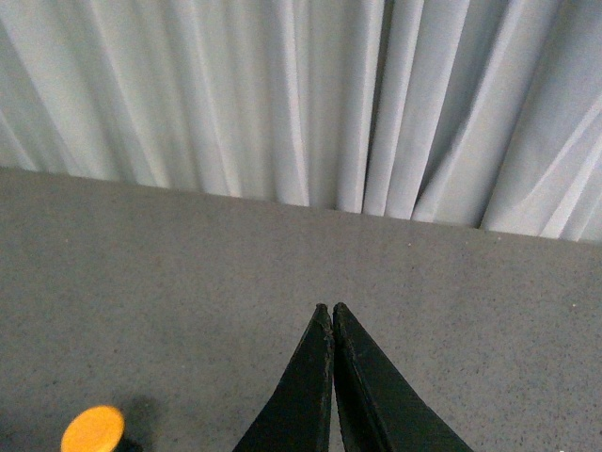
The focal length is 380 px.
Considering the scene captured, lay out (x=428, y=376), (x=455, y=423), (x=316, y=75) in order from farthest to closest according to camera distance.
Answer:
(x=316, y=75) → (x=428, y=376) → (x=455, y=423)

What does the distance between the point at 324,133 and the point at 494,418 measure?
0.407 meters

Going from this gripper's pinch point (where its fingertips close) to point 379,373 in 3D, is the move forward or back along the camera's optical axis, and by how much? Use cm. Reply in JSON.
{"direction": "back", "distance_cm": 2.9}

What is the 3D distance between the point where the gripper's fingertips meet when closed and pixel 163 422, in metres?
0.288

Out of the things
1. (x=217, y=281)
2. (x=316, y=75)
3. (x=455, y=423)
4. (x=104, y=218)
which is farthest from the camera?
(x=104, y=218)

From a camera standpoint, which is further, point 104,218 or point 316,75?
point 104,218

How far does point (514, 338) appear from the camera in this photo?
0.384m

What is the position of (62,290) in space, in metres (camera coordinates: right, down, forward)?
(-0.292, 0.073, 0.454)

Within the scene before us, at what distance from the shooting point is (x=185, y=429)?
0.312 metres

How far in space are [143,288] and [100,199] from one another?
272 millimetres

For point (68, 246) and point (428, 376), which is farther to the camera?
point (68, 246)

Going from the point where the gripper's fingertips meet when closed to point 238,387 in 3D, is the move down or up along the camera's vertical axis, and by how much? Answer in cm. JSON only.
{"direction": "down", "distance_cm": 12.2}

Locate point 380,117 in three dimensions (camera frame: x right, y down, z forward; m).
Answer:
(0.103, -0.148, 0.488)

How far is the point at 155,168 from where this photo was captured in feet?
2.157

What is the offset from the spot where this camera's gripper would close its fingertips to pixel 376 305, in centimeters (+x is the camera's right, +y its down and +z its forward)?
(7.8, 6.3, 32.6)

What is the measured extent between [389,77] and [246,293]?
1.023 feet

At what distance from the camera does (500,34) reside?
384mm

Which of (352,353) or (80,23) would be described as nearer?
(352,353)

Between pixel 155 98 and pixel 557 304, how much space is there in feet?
2.031

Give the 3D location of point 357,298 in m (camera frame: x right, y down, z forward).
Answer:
(0.066, 0.080, 0.437)

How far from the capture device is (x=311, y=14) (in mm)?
462

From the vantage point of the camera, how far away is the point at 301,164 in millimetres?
565

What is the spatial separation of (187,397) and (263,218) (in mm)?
302

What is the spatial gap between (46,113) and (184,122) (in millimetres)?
256

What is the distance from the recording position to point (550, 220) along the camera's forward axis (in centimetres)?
50.2

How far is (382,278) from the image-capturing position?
465 mm

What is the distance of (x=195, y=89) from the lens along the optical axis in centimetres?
53.4
